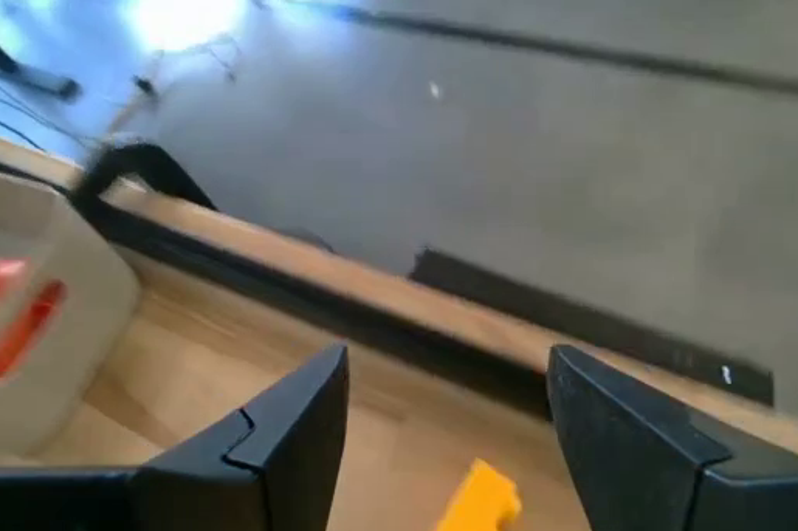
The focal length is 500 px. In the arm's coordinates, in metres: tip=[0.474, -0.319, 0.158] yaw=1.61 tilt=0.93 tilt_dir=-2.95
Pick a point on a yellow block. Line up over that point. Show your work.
Yellow block: pixel (474, 511)
Going straight down, the gripper lands at: (488, 473)
Gap right in the image ≈ -0.007 m
Gap up in the image ≈ -0.015 m
Image right, in the arm's axes = (cos(yaw), sin(yaw)) = (cos(1.61), sin(1.61)) = (-0.039, 0.999)
Image up, in the arm's axes = (-sin(yaw), cos(yaw)) = (-0.999, -0.039)
Move = gap right × image right + gap up × image up = -0.007 × (-0.039, 0.999) + (-0.015) × (-0.999, -0.039) = (0.015, -0.006) m
Goal = tip + move = (0.474, -0.319) + (0.015, -0.006) = (0.489, -0.325) m
Length of the move = √(0.015² + (-0.006)²) = 0.016 m
Lined up already (within 0.02 m)? 0.016 < 0.02, so yes
